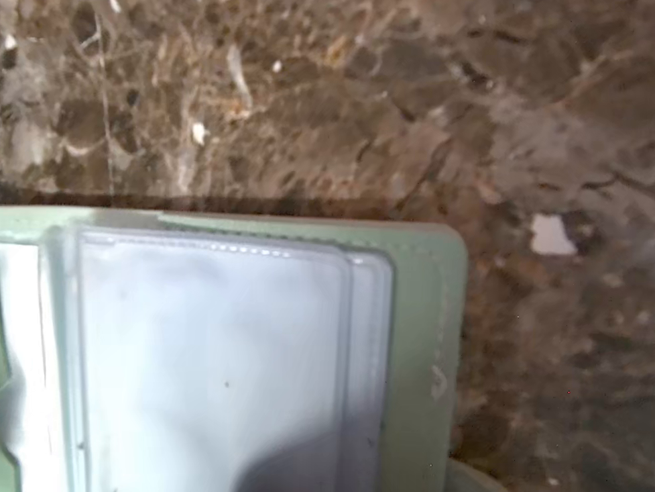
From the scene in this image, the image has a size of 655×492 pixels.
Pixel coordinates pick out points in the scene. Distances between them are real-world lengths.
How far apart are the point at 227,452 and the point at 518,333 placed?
61 mm

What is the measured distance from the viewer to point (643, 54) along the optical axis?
0.267 ft

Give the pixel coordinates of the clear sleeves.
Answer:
[212,353]

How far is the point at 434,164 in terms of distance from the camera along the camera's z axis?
8.6cm

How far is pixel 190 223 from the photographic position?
89 mm

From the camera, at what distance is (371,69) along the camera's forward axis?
0.086 m

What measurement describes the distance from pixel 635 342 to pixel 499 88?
0.046 metres

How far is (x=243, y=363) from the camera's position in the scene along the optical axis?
8.9 centimetres

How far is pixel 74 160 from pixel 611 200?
0.104 metres

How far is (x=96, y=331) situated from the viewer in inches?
3.65

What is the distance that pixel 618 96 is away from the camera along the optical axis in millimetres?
82

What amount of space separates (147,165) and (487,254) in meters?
0.069

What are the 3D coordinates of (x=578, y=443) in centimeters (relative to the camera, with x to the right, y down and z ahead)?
(4.4, 3.3, 8.9)

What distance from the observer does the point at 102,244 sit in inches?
3.55

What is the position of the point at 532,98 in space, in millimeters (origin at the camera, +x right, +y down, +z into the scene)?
(33, -23, 84)
